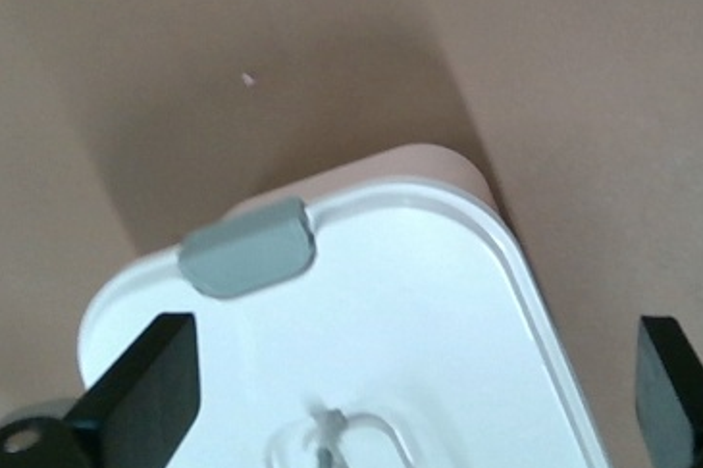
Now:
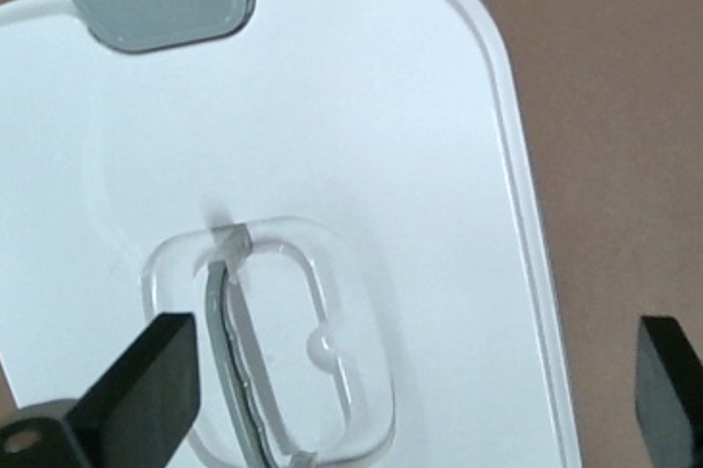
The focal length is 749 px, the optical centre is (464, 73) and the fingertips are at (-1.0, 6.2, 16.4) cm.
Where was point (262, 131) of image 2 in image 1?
[339, 339]
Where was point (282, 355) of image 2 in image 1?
out of view
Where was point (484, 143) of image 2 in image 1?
[511, 320]
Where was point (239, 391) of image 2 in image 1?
out of view
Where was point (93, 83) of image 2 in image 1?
[205, 325]
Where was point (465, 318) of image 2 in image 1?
[522, 452]
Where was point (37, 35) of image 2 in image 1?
[157, 297]
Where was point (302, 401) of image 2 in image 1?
out of view
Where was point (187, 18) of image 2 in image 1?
[268, 267]
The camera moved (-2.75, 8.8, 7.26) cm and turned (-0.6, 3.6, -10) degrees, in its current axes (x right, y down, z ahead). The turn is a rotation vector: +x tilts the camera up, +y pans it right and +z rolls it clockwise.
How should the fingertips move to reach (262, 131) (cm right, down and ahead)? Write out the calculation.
In image 1: (339, 339)
Lens distortion: small
Without the rotation = (339, 339) rotated by (0.6, -3.6, 10) degrees = (246, 304)
Disparity in y = 304 − 131 = 173 px
Pixels from centre = 304 − 73 = 231 px
Depth = (focal length × move down − pixels from centre × move ahead) ÷ disparity = (749 × 8.8 − 231 × 7.26) ÷ 173 = (6591.2 − 1677.06) ÷ 173 = 4914.14 ÷ 173 = 28.4 cm
Right of the camera = (x − centre x) × depth ÷ focal length = (262 − 464) × 28.4 ÷ 749 = -7.7 cm
Down from the camera = (y − centre y) × depth ÷ focal length = (131 − 73) × 28.4 ÷ 749 = 2.2 cm
Offset = (right, down, depth) − fingertips = (-7.7, 2.2, 28.4) − (-1.0, 6.2, 16.4) = (-6.7, -4.0, 12.0) cm
Between the fingers? no
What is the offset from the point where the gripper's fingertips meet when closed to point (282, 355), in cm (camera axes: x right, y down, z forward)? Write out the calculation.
In image 1: out of view, so can't triangulate
Estimated depth ≈ 31.3 cm
Right of the camera = (x − centre x) × depth ÷ focal length = (282 − 464) × 31.3 ÷ 749 = -7.6 cm
Down from the camera = (y − centre y) × depth ÷ focal length = (355 − 73) × 31.3 ÷ 749 = 11.8 cm
Offset = (right, down, depth) − fingertips = (-7.6, 11.8, 31.3) − (-1.0, 6.2, 16.4) = (-6.6, 5.6, 14.9) cm
Between the fingers? no
